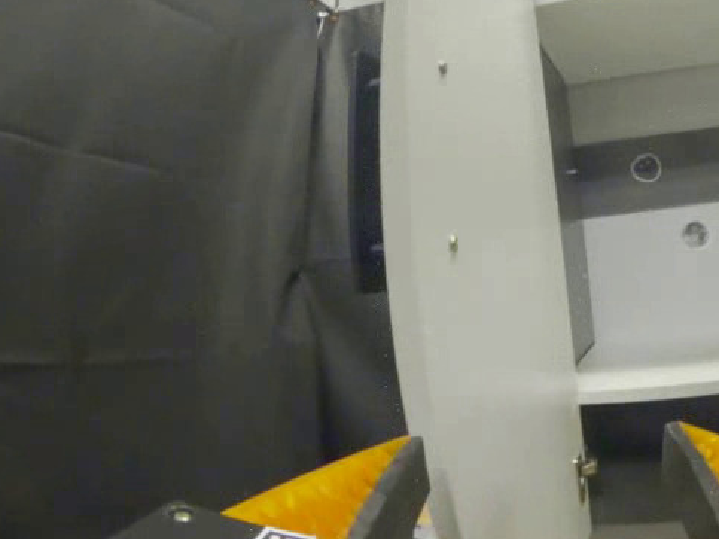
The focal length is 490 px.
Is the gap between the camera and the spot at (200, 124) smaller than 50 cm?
no
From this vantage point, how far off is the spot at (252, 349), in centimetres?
approximately 95 cm
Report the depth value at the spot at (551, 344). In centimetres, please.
approximately 35 cm
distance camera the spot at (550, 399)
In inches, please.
approximately 13 in
